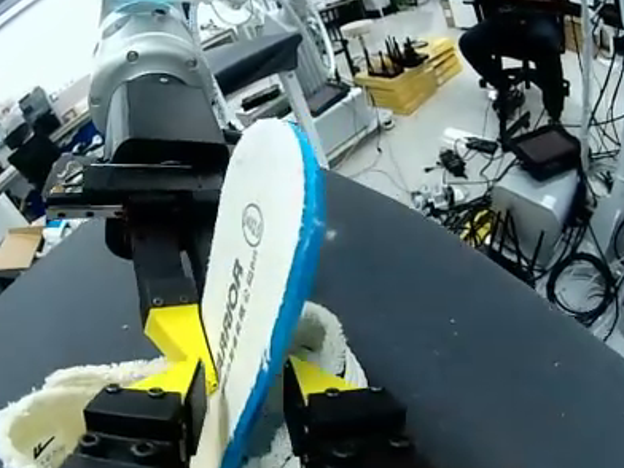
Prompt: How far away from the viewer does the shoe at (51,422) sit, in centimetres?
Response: 9.1 cm

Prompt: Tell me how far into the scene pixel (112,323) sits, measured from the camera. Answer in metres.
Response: 0.265 m

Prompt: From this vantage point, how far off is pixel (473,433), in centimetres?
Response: 13.1 cm

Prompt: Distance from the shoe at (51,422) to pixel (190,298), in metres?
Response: 0.085 m

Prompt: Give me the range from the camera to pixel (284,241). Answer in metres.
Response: 0.082 m

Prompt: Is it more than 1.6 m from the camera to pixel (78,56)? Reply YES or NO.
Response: YES

